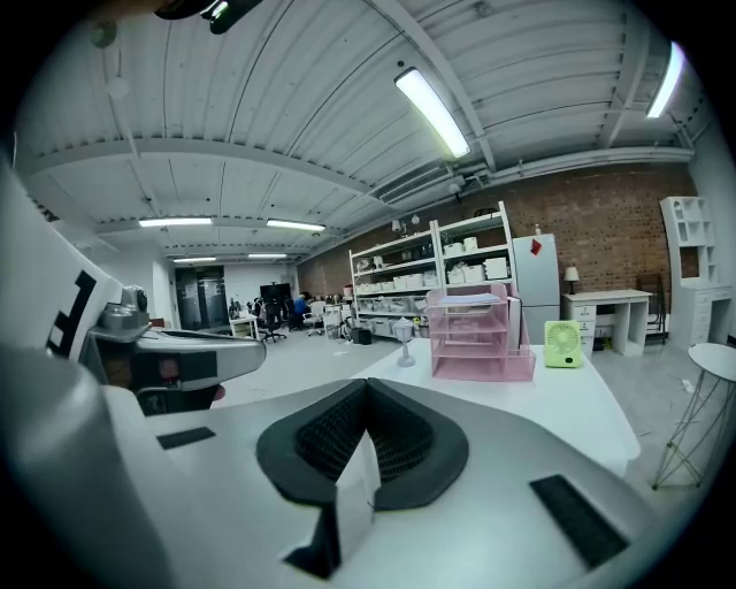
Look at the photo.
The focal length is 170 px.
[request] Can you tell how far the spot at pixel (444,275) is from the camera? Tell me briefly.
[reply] Around 240 cm.
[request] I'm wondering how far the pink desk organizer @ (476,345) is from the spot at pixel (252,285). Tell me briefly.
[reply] Roughly 648 cm in a straight line.
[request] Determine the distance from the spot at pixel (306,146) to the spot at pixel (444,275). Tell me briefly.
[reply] It's about 252 cm.
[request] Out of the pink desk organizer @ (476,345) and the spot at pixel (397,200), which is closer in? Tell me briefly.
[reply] Going with the pink desk organizer @ (476,345).
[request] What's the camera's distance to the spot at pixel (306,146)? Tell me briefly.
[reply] Its depth is about 167 cm.
